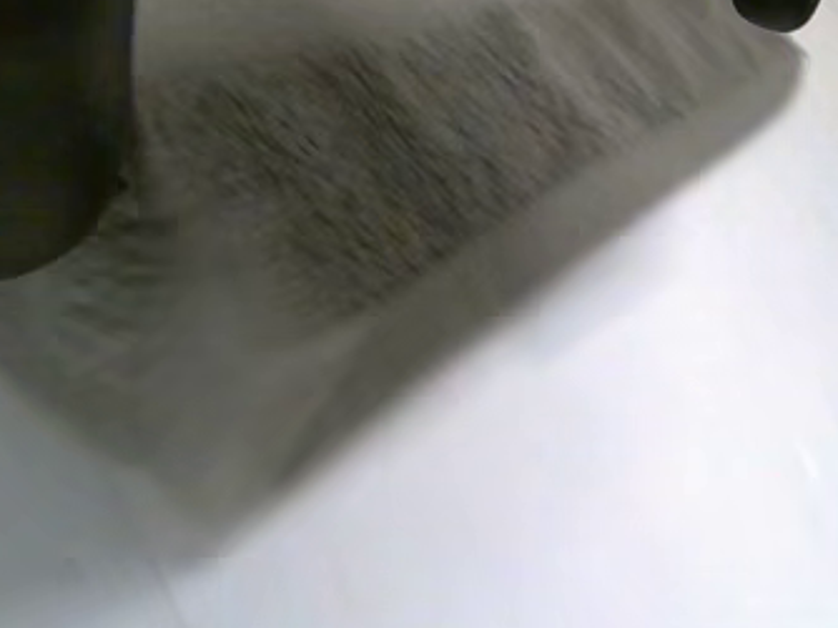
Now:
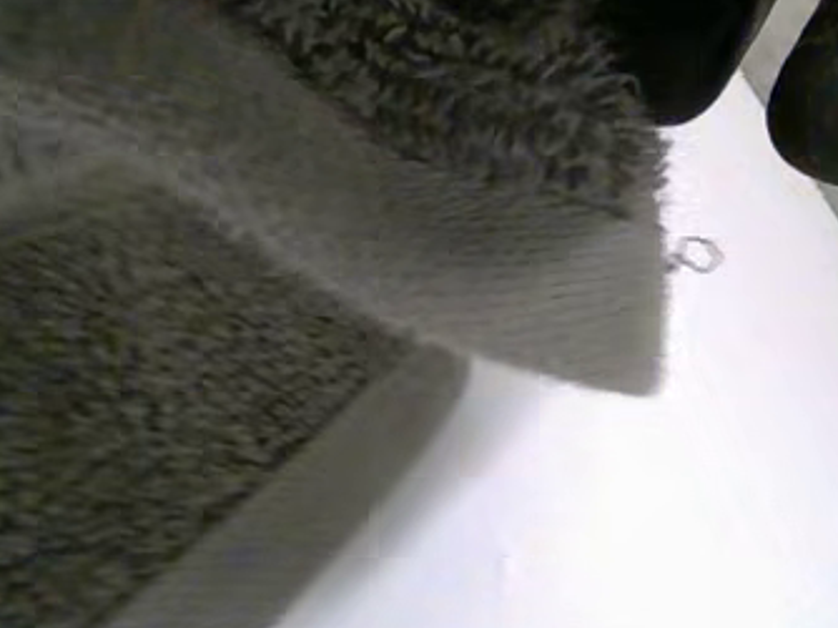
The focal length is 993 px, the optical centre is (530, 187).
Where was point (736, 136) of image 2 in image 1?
out of view
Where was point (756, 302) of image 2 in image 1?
out of view
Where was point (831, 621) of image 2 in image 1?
out of view
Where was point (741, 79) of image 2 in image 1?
out of view
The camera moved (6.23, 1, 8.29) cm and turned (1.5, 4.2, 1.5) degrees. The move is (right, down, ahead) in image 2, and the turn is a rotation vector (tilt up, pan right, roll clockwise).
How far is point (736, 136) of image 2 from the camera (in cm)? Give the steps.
In image 1: out of view, so can't triangulate
Depth: about 47.0 cm
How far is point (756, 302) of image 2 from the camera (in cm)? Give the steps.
In image 1: out of view, so can't triangulate
Depth: about 37.9 cm
